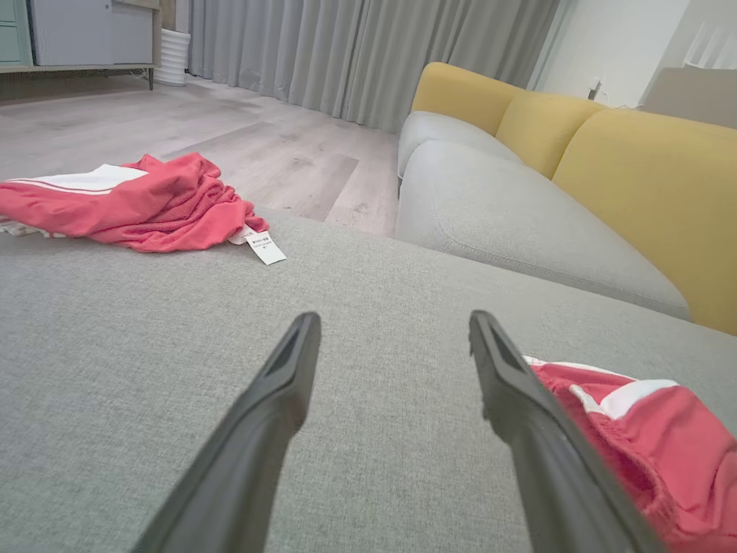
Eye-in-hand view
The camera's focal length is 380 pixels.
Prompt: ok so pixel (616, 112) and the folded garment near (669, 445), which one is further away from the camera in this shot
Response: Pixel (616, 112).

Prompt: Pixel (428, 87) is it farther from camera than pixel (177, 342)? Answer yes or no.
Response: Yes.

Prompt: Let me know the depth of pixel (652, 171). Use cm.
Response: About 97.6 cm.

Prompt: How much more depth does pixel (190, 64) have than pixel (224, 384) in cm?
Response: About 334.0 cm.

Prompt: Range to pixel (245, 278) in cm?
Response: About 32.2 cm.

